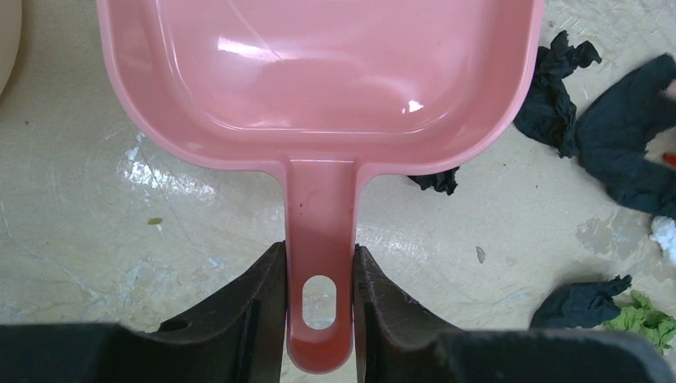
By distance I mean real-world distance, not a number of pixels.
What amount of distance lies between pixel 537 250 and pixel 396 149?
195 mm

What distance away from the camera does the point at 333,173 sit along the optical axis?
12.1 centimetres

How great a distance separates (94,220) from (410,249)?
199 mm

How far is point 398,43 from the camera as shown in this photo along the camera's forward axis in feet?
0.465

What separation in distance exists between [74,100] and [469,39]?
202mm

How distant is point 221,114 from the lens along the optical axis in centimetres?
14.5

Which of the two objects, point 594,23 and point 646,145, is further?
point 646,145

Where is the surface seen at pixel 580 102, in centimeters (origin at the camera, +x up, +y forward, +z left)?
(6.0, 24.4, -16.4)

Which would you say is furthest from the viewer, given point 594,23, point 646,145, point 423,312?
point 646,145

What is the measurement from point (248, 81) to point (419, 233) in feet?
0.516

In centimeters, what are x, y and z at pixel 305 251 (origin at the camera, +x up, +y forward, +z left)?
(-2.2, 13.1, 1.2)

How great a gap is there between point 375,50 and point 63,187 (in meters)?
0.191

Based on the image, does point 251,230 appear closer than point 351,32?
No

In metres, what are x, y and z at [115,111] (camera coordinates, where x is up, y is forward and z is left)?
(0.044, 0.201, 0.124)

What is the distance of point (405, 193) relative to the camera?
241 mm

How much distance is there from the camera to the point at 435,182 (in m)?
0.227

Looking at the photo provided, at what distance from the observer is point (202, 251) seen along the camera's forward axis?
229 millimetres

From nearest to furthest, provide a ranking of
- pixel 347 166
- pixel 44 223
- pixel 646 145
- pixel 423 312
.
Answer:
pixel 423 312 → pixel 347 166 → pixel 44 223 → pixel 646 145

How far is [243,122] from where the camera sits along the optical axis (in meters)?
0.147

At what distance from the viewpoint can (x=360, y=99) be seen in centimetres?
14.7

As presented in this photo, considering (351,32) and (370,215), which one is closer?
(351,32)

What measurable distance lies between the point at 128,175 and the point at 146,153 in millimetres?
17

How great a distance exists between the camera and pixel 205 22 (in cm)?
13.7
